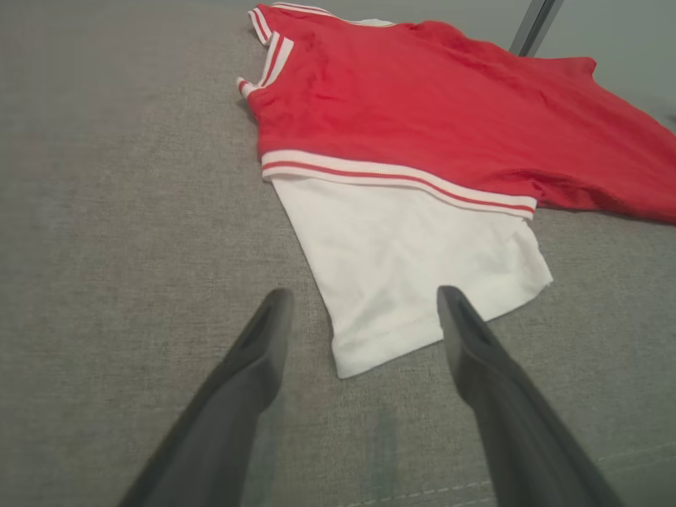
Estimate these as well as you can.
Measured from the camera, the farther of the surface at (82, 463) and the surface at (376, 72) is the surface at (376, 72).
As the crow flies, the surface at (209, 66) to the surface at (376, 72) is 13cm.
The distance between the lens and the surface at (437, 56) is 35cm.
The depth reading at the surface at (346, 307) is 16cm.
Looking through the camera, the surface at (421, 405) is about 15cm away.
